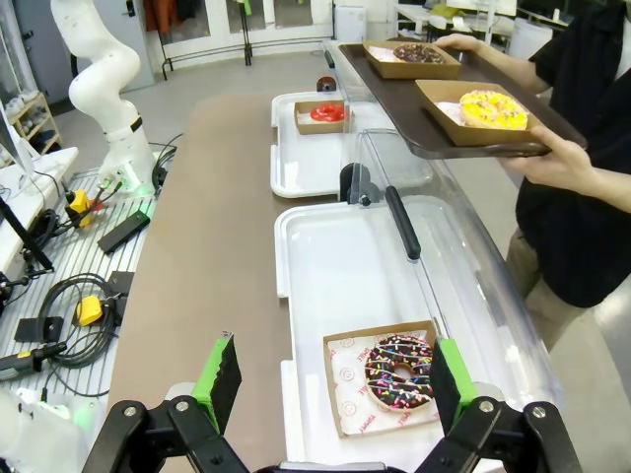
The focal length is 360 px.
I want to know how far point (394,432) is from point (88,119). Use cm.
432.6 centimeters
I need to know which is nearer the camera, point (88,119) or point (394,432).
point (394,432)
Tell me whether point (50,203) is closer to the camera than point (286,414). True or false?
false
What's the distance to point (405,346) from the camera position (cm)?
40.3 centimeters
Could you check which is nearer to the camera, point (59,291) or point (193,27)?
point (59,291)
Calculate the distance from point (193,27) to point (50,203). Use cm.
366.8 centimeters
